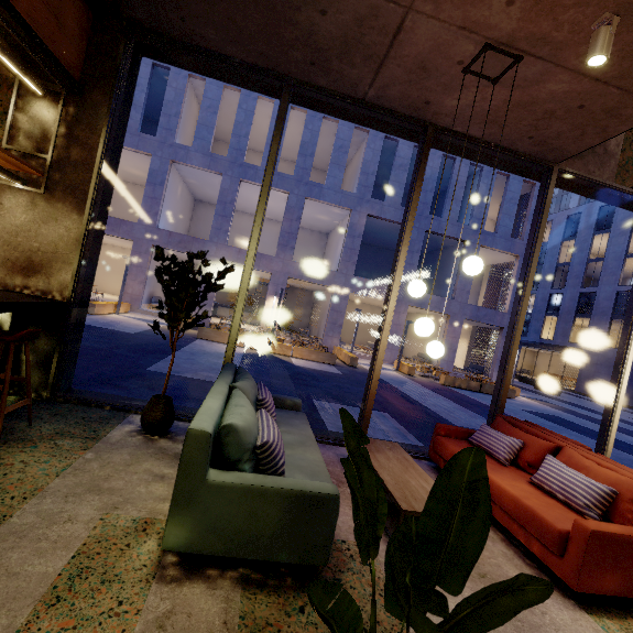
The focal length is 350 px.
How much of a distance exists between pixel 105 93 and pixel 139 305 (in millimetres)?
18058

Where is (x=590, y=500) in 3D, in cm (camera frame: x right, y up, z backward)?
(240, -161, -308)

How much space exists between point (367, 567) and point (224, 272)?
3050 mm

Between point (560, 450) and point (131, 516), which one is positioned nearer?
point (131, 516)

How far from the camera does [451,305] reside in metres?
23.3

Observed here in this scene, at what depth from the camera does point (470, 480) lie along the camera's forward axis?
1147 millimetres

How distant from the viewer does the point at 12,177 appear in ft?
12.6

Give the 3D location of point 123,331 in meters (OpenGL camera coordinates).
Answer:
(-6.93, -0.55, -12.69)

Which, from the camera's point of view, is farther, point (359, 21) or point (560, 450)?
point (560, 450)

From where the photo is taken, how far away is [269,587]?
2.15 meters

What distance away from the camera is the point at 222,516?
216cm

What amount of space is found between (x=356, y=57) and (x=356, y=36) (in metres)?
0.29

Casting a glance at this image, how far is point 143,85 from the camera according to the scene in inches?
783

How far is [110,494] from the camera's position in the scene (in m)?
2.71

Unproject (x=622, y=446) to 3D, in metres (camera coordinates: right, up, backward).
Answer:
(10.24, -4.34, -11.74)

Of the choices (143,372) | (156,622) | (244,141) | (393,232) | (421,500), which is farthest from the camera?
(393,232)

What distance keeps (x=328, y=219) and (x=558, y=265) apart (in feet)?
105

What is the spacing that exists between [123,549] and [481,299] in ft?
97.7

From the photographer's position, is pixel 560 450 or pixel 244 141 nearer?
pixel 560 450

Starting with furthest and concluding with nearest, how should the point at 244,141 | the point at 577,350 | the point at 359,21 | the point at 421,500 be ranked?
the point at 577,350, the point at 244,141, the point at 359,21, the point at 421,500

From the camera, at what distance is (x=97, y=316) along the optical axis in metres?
15.1

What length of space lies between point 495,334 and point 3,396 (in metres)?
54.3

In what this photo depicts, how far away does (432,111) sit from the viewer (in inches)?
181
